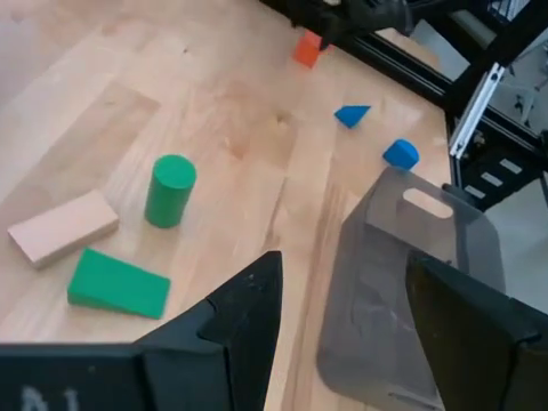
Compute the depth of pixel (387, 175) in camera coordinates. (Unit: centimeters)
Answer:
That's 33.7 cm.
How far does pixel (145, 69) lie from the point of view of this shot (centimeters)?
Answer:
It's about 39.0 cm away.
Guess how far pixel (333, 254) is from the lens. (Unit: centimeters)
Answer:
Approximately 35.8 cm.
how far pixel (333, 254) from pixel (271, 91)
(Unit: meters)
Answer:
It's about 0.215 m.
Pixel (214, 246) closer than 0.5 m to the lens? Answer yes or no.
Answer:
yes
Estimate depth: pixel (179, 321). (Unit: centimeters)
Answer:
Looks like 6.7 cm.
